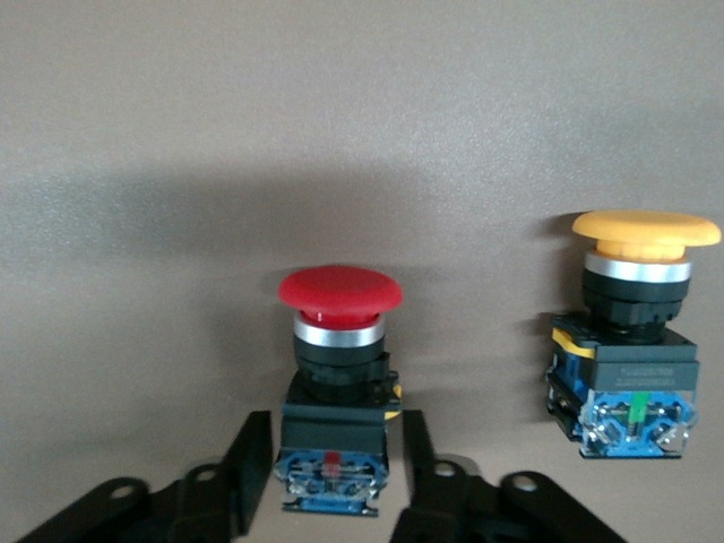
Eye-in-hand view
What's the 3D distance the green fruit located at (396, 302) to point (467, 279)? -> I can't answer that: there isn't a green fruit in the photo.
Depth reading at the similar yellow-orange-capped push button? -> The camera is 13.4 cm from the similar yellow-orange-capped push button.
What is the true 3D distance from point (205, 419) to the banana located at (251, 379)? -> This image doesn't seem to have a banana in it.
